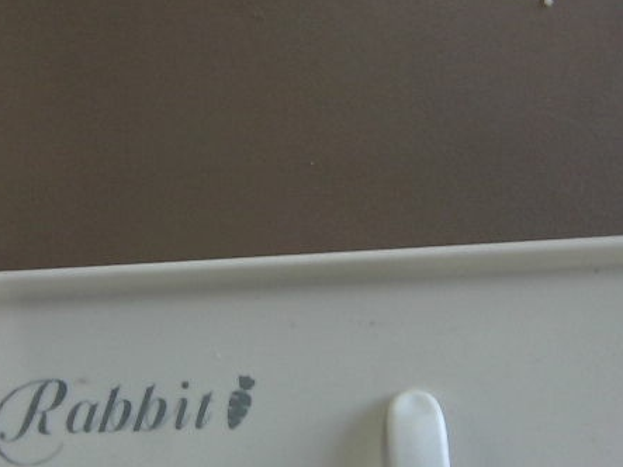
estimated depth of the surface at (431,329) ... 0.202 m
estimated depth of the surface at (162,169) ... 0.212 m
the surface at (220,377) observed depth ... 0.206 m
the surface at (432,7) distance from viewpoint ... 0.208 m
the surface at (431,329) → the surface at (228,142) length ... 0.088 m
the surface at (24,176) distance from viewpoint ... 0.215 m
